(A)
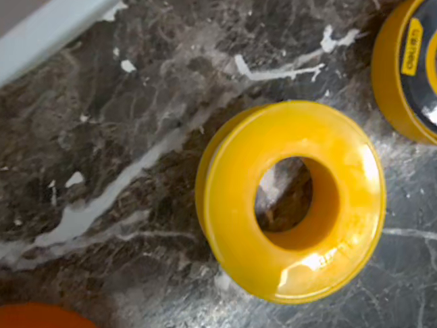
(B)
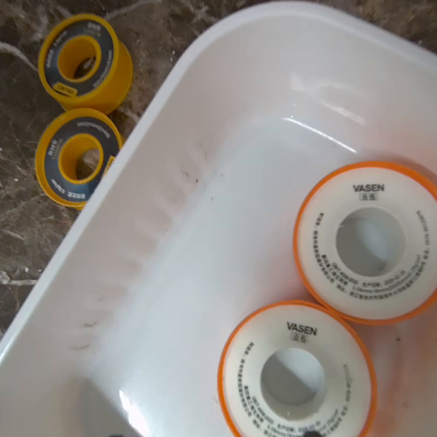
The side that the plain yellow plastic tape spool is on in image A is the right.
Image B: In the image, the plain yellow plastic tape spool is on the left.
